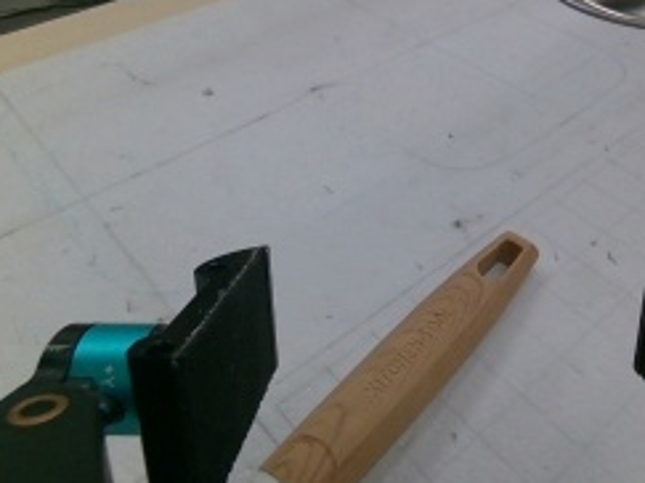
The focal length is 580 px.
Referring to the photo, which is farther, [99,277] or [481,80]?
[481,80]

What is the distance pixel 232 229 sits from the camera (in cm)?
23.3

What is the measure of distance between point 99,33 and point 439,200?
241mm

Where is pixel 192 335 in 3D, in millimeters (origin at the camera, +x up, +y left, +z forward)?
(-12, 16, 77)

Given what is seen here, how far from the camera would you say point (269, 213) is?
9.36 inches

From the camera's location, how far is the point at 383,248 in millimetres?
219

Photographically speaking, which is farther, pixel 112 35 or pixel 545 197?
pixel 112 35

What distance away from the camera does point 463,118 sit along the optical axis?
0.273 metres

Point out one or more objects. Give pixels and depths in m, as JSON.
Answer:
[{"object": "handle", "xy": [410, 370], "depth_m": 0.161}]

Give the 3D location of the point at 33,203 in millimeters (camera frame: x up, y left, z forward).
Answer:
(16, 118, 256)

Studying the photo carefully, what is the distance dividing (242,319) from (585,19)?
0.330m

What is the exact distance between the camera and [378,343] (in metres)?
0.189

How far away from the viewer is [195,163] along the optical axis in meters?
0.265

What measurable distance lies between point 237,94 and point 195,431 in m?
0.249

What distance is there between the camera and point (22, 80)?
1.072ft

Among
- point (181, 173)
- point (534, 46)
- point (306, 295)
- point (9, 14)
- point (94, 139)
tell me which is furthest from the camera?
point (9, 14)

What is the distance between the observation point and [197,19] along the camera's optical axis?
1.193 feet
